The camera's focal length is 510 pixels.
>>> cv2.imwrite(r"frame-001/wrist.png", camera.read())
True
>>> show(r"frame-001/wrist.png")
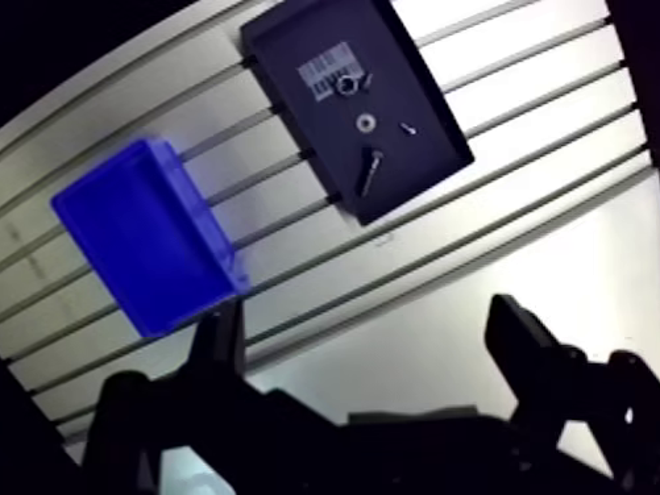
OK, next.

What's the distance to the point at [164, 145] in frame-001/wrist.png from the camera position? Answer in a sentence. The range from the camera to the point at [164, 145] in frame-001/wrist.png is 426 mm.
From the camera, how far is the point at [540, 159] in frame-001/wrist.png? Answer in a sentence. From where the picture was taken, the point at [540, 159] in frame-001/wrist.png is about 490 mm away.
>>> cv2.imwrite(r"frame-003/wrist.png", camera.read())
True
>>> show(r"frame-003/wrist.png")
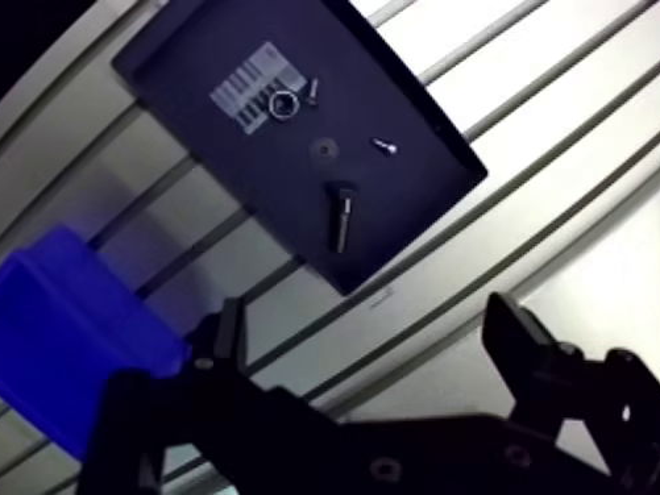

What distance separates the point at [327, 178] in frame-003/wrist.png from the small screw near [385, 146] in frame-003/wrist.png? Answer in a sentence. The real-world distance between the point at [327, 178] in frame-003/wrist.png and the small screw near [385, 146] in frame-003/wrist.png is approximately 43 mm.
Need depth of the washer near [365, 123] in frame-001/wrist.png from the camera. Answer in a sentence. The z-distance from the camera to the washer near [365, 123] in frame-001/wrist.png is 454 mm.
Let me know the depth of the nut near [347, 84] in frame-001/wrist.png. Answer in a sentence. The nut near [347, 84] in frame-001/wrist.png appears at a camera distance of 440 mm.
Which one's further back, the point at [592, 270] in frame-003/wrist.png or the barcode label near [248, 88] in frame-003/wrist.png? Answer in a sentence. In terms of distance to the camera, between the point at [592, 270] in frame-003/wrist.png and the barcode label near [248, 88] in frame-003/wrist.png the larger belongs to the point at [592, 270] in frame-003/wrist.png.
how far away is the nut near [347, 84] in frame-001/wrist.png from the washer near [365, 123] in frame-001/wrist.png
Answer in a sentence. The direct distance between the washer near [365, 123] in frame-001/wrist.png and the nut near [347, 84] in frame-001/wrist.png works out to 39 mm.
